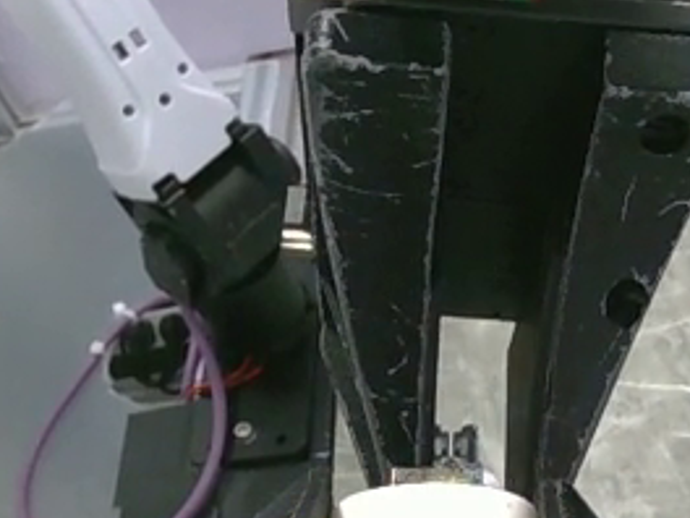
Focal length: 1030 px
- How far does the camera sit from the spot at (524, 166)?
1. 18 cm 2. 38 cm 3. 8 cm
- 1.
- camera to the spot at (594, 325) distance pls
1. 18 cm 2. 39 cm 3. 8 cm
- 1.
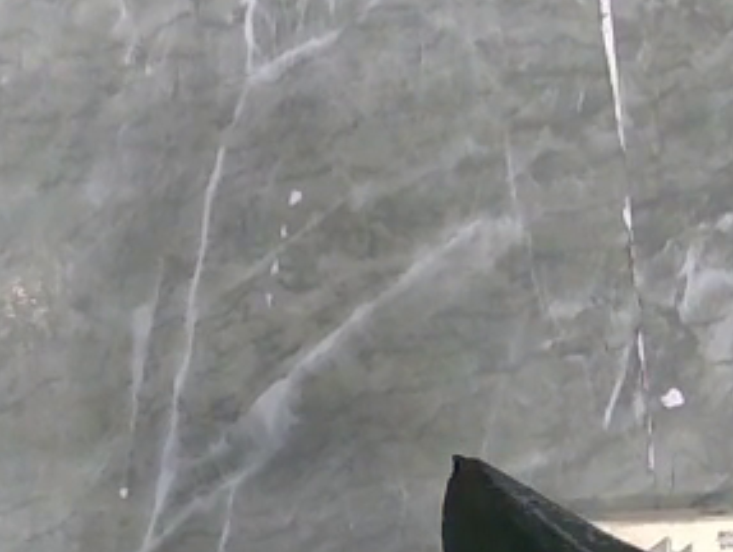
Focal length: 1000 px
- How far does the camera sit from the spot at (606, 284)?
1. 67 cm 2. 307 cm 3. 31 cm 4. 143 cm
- 3.
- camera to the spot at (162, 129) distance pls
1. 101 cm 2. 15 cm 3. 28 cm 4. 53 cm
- 3.
